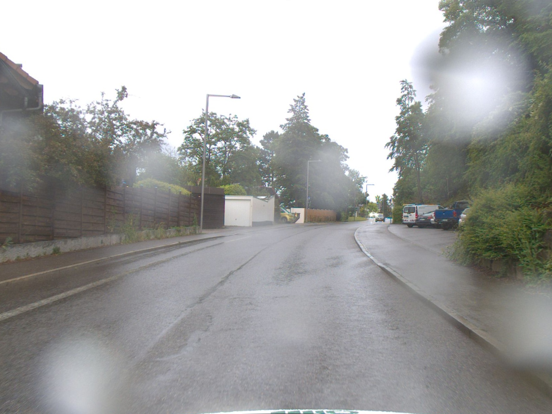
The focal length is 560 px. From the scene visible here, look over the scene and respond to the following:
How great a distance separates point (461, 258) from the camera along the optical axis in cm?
1376

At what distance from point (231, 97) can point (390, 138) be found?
39.6 metres

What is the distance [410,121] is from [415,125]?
2.45 m

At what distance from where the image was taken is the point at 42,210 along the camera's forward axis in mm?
15248

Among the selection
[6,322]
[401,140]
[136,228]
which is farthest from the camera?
[401,140]

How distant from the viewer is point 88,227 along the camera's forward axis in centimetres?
1828

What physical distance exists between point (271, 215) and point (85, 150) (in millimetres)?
40991

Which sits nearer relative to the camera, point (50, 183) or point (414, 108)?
point (50, 183)

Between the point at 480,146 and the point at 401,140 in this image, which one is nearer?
the point at 480,146

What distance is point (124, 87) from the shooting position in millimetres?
16823

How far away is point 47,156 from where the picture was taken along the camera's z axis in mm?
16141

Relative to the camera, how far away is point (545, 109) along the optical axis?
38.2ft

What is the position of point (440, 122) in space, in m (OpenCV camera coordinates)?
(17.83, -8.73, 59.93)

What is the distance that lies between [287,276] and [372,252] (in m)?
7.93

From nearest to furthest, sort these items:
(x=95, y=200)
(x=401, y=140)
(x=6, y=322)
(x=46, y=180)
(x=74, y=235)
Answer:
(x=6, y=322)
(x=46, y=180)
(x=74, y=235)
(x=95, y=200)
(x=401, y=140)

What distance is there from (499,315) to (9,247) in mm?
10962

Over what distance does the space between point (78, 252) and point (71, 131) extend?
3558 mm

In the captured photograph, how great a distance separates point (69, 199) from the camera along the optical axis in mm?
16861

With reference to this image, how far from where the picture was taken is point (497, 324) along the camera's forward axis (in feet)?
23.1

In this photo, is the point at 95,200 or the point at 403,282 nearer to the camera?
the point at 403,282

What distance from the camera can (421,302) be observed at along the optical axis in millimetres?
9229

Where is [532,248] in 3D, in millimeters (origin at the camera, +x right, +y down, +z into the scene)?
(4951, 761, 10658)

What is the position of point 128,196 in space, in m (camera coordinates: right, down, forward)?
(-5.81, -0.38, 22.05)
